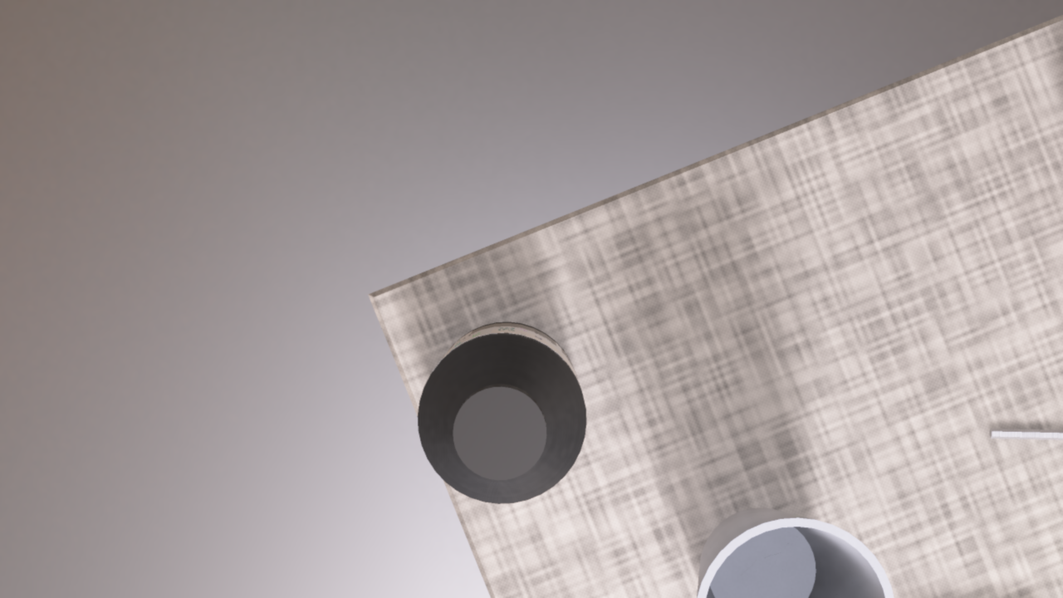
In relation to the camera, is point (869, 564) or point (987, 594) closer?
point (869, 564)

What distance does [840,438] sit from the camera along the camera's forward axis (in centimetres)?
83.9

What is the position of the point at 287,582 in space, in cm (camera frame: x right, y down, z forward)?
(-18.1, 21.1, 154.9)

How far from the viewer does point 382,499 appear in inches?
60.91

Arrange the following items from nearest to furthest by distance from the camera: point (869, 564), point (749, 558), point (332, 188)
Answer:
point (869, 564) → point (749, 558) → point (332, 188)

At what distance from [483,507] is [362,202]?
0.726 m

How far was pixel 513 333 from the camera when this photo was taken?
73.5 centimetres

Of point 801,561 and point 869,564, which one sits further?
point 801,561

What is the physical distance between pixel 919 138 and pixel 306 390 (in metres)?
0.790

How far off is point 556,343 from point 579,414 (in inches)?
4.39

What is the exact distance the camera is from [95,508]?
1.547 m

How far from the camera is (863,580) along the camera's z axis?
0.758 meters

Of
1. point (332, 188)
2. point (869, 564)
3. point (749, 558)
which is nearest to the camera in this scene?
point (869, 564)

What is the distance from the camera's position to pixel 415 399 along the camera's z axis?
83.9 cm

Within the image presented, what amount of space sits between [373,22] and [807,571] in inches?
31.54

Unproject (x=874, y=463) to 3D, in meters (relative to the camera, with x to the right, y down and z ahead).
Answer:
(0.138, 0.066, 0.839)

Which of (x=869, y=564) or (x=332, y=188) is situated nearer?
(x=869, y=564)

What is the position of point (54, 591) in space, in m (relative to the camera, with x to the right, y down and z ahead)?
(-0.355, 0.218, 1.549)

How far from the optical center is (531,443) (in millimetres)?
666

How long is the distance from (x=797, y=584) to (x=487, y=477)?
0.217 m

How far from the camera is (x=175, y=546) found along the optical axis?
1.548m

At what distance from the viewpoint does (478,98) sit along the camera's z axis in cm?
153.9

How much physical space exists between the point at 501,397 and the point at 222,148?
913mm
